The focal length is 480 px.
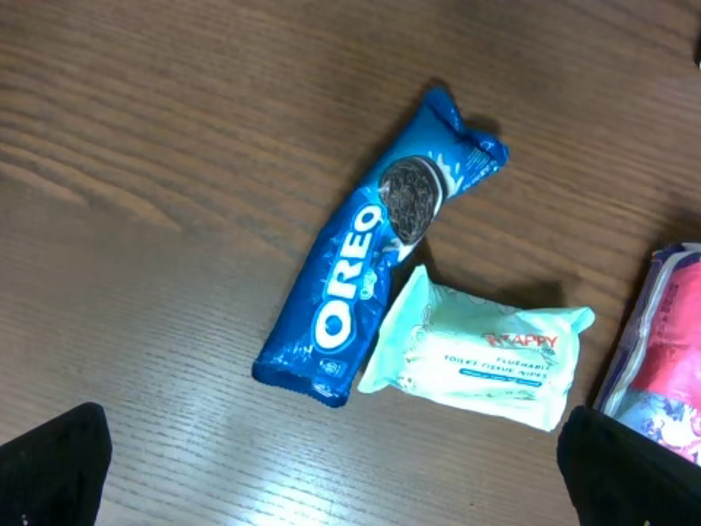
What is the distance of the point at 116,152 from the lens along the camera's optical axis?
283 mm

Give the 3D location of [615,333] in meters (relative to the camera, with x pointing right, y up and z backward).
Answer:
(0.169, -0.045, -0.307)

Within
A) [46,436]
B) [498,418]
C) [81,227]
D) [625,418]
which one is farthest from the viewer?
[498,418]

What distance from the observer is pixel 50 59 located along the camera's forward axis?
0.28 m

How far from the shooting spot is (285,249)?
29.2 cm

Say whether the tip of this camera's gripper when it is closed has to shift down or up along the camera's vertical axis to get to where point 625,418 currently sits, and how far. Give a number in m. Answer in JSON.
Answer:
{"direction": "down", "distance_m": 0.051}

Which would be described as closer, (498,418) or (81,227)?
(81,227)

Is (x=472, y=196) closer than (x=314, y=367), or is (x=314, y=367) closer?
(x=314, y=367)

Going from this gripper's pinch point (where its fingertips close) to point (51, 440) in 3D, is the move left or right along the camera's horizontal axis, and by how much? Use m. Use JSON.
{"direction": "left", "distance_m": 0.047}

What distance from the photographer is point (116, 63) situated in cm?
28.0

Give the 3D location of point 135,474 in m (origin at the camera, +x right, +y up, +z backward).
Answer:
(-0.138, -0.135, -0.295)

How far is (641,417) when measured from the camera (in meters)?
0.26

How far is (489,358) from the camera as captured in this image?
26.5 cm

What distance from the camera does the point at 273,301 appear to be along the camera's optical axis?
29.4 centimetres

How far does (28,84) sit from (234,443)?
255mm

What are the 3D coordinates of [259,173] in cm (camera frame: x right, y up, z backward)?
(-5.6, 5.5, -28.9)

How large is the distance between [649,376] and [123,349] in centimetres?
30.4

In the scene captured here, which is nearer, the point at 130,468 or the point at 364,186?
the point at 364,186

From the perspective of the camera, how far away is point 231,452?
11.73 inches

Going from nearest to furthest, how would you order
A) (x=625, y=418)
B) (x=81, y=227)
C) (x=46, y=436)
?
1. (x=46, y=436)
2. (x=625, y=418)
3. (x=81, y=227)

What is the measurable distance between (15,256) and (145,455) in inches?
5.83

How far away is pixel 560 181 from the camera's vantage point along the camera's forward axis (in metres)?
0.30

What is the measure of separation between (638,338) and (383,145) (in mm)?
186

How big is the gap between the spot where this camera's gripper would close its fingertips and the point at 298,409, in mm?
214

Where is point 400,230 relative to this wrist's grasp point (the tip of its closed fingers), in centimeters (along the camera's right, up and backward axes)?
(3.2, 5.2, -17.1)

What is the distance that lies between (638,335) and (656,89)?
152 millimetres
